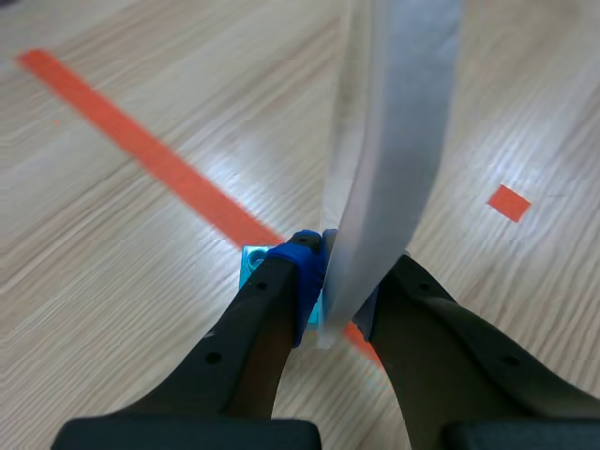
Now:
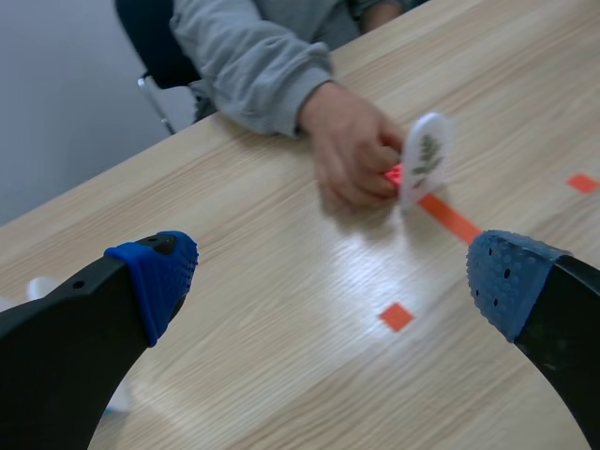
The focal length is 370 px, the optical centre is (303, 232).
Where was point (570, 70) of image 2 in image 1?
[480, 12]
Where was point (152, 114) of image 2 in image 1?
out of view
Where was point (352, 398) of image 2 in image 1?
out of view
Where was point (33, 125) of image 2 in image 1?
out of view
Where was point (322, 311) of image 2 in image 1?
out of view
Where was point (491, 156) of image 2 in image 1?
hidden
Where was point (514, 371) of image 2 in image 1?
out of view
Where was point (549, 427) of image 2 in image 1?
out of view
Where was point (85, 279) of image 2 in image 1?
on the gripper
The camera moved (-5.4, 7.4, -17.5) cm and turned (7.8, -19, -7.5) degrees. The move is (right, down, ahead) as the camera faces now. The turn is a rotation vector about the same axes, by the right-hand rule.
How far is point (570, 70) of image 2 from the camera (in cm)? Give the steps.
In image 1: (480, 12)
Lens distortion: small
With the camera's turn undone = (480, 12) rotated by (-7.8, 19, 7.5) degrees = (677, 66)
Disparity in x = 677 - 570 = 107 px
Pixels from centre = 677 - 303 = 374 px
Depth = (focal length * move right - pixels from centre * move ahead) / disparity = (370 * (-5.4) - 374 * (-17.5)) / 107 = (-1998 - (-6545)) / 107 = 4547 / 107 = 42.5 cm
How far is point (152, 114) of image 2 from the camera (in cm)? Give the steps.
In image 1: out of view, so can't triangulate
Depth ~ 105.6 cm
